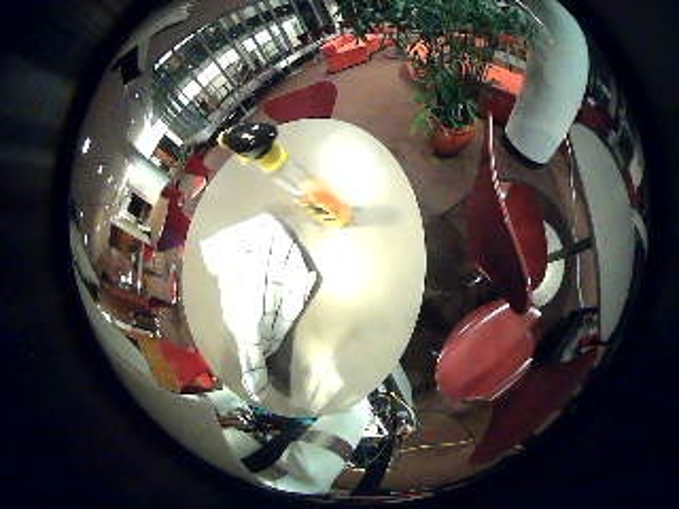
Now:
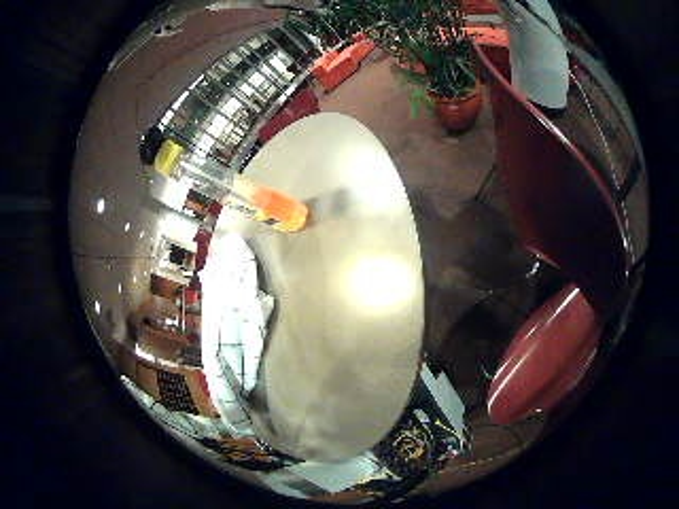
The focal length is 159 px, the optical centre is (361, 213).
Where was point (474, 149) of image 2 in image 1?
[452, 174]
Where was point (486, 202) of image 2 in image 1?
[451, 222]
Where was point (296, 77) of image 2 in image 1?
[302, 46]
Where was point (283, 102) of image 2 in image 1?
[282, 69]
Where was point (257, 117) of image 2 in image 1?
[251, 77]
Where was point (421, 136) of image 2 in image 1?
[411, 148]
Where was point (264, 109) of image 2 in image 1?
[260, 69]
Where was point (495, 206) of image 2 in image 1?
[456, 226]
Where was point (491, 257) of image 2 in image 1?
[444, 265]
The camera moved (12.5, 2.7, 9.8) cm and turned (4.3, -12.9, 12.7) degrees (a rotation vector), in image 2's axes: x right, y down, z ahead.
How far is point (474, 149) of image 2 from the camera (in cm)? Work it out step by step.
In image 1: (452, 174)
Lens distortion: too large to triangulate
Depth by eye ≈ 91.0 cm
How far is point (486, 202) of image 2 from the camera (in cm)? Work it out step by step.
In image 1: (451, 222)
Lens distortion: too large to triangulate
Depth by eye ≈ 75.4 cm
